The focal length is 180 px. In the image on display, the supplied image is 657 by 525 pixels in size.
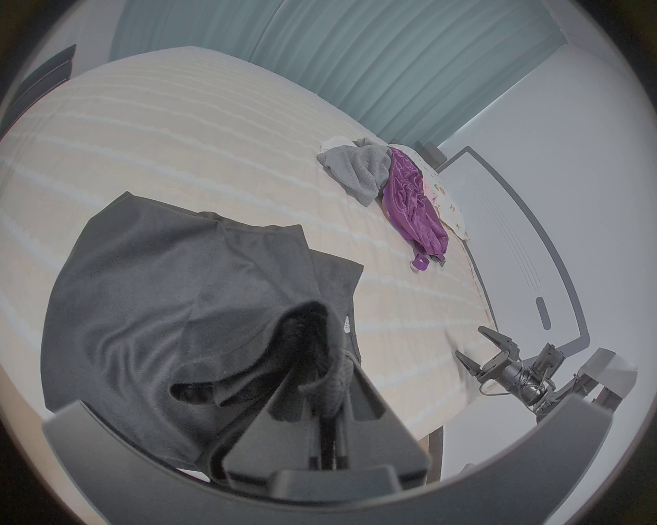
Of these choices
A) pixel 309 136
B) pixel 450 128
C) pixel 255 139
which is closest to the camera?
pixel 255 139

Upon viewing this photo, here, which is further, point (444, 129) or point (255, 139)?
point (444, 129)

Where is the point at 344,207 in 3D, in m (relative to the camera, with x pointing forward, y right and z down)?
(0.325, 0.030, -0.104)

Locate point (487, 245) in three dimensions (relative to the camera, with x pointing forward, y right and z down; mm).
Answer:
(787, 897, -101)

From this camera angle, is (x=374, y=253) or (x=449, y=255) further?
(x=449, y=255)

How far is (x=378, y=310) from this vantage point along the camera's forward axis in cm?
25.4

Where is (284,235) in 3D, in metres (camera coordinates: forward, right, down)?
(0.205, -0.051, -0.032)

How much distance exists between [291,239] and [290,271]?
1.71 inches

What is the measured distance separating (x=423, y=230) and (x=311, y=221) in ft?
0.964

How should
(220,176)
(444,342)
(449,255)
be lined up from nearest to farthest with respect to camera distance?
1. (220,176)
2. (444,342)
3. (449,255)

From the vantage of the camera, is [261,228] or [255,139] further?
[255,139]

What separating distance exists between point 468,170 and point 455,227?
1.896 feet

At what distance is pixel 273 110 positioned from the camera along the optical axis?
1.272 ft

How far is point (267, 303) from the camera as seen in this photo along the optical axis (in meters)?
0.152

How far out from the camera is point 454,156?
109.4 cm

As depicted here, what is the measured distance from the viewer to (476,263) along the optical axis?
82.3 cm

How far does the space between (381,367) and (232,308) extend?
196mm

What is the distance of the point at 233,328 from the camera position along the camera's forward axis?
12.8 centimetres

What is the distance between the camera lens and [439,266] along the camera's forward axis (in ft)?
1.621

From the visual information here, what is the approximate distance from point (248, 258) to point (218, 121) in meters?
0.302

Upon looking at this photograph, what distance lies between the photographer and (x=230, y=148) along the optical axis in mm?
234

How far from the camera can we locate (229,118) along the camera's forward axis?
26.6cm

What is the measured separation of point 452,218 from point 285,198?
920mm
